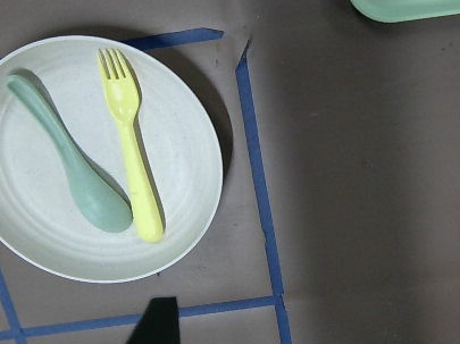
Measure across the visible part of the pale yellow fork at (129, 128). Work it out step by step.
Actual size ≈ 16.1 cm
Opposite edges: (113, 49), (152, 241)
Apparent size = √((152 − 113)² + (241 − 49)²) = 196 px
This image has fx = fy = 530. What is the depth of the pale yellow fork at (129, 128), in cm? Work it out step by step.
Depth = focal length × actual size ÷ apparent size = 530 × 16.1 ÷ 196 = 43.5 cm
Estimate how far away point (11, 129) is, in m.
0.42
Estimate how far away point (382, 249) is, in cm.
46.0
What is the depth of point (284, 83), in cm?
41.7
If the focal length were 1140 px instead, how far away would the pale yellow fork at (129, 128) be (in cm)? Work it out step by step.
Depth = focal length × actual size ÷ apparent size = 1140 × 16.1 ÷ 196 = 93.6 cm
